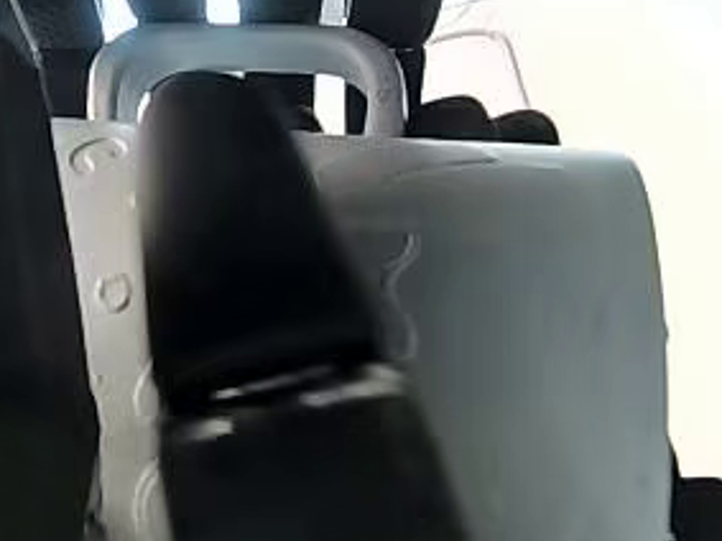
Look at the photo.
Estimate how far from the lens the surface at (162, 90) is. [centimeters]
roughly 7.0 centimeters
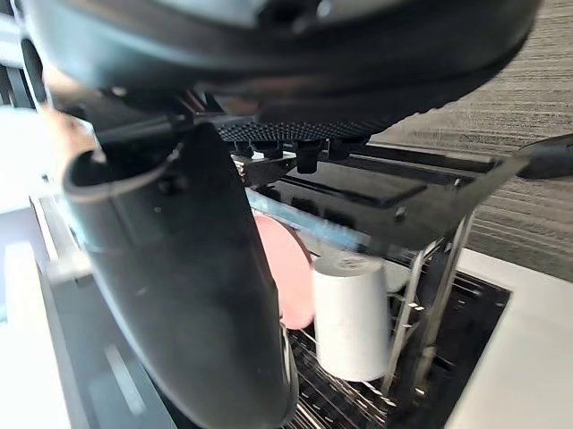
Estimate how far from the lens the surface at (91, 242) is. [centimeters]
roughly 4.7 centimeters
